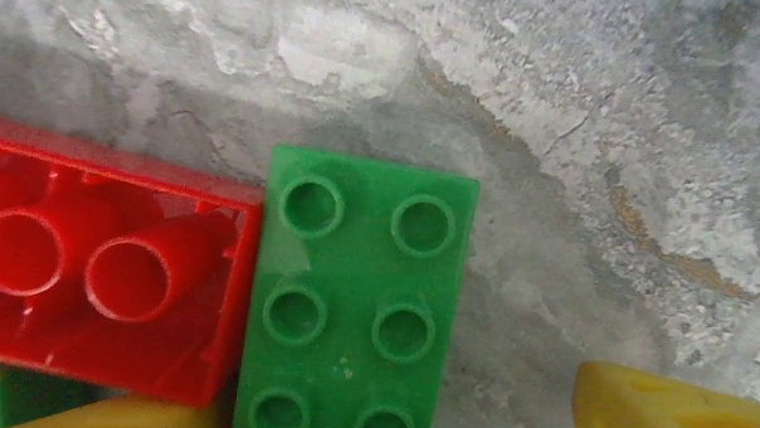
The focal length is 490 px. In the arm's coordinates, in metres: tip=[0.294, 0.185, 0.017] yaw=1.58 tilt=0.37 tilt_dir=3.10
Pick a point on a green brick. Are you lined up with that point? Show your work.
Green brick: at (352, 329)
Spot straight below the gripper: (409, 389)
Offset right in the image ≈ -0.009 m
Offset up in the image ≈ 0.018 m
Image right, in the arm's axes = (cos(yaw), sin(yaw)) = (cos(1.58), sin(1.58)) = (-0.009, 1.000)
Image up, in the arm's axes = (-sin(yaw), cos(yaw)) = (-1.000, -0.009)
Move = offset right × image right + offset up × image up = -0.009 × (-0.009, 1.000) + 0.018 × (-1.000, -0.009) = (-0.018, -0.009) m
Goal = tip + move = (0.294, 0.185) + (-0.018, -0.009) = (0.276, 0.176) m
Length of the move = √((-0.018)² + (-0.009)²) = 0.02012 m
Lined up (within 0.02 m)? 0.02012 ≥ 0.02, so no
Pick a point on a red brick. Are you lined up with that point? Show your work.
Red brick: at (113, 278)
Spot straight below the gripper: (409, 389)
Offset right in the image ≈ -0.045 m
Offset up in the image ≈ 0.026 m
Image right, in the arm's axes = (cos(yaw), sin(yaw)) = (cos(1.58), sin(1.58)) = (-0.009, 1.000)
Image up, in the arm's axes = (-sin(yaw), cos(yaw)) = (-1.000, -0.009)
Move = offset right × image right + offset up × image up = -0.045 × (-0.009, 1.000) + 0.026 × (-1.000, -0.009) = (-0.026, -0.045) m
Goal = tip + move = (0.294, 0.185) + (-0.026, -0.045) = (0.268, 0.140) m
Length of the move = √((-0.026)² + (-0.045)²) = 0.052 m
Lined up (within 0.02 m)? 0.052 ≥ 0.02, so no
